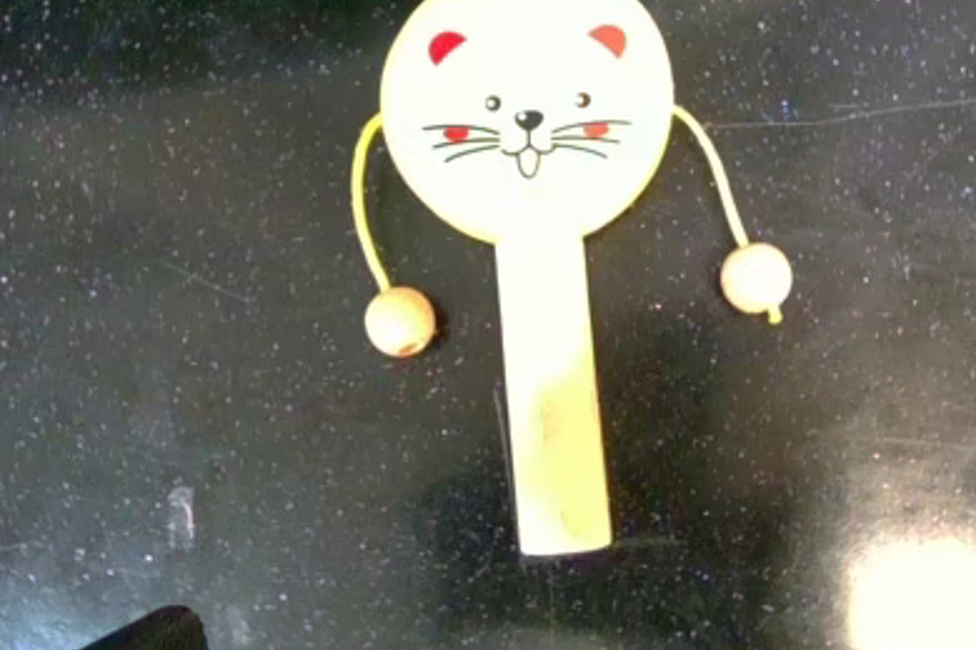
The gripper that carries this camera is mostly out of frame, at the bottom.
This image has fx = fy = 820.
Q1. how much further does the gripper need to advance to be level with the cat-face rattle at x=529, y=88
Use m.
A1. The approach-axis offset between the TCP and the cat-face rattle at x=529, y=88 is 0.063 metres.

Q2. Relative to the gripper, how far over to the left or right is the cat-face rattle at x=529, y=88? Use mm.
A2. The TCP must translate sideways to align with the cat-face rattle at x=529, y=88, by 12 millimetres left.

